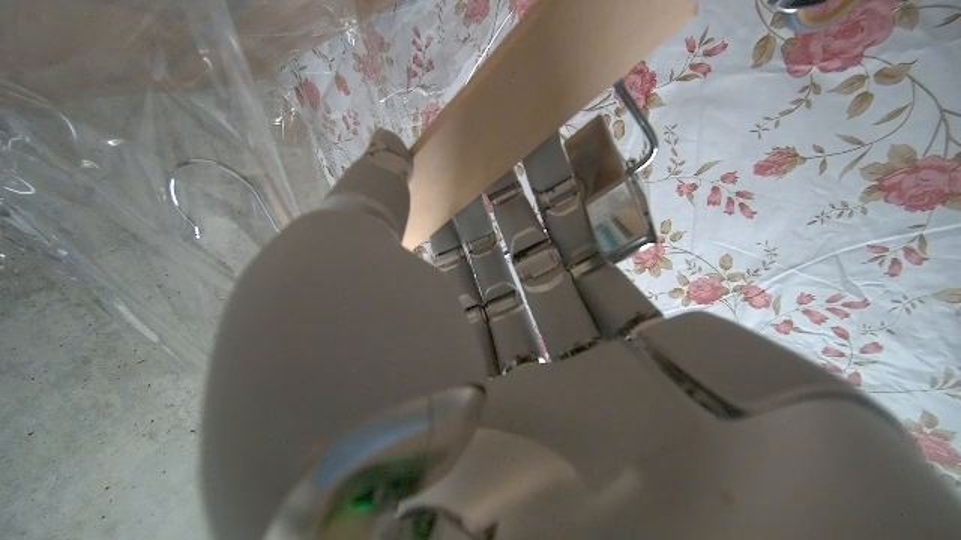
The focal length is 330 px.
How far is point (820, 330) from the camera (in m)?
0.485
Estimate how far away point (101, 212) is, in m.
0.713
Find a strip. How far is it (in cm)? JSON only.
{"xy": [541, 75], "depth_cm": 10.2}
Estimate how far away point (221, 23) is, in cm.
48.5
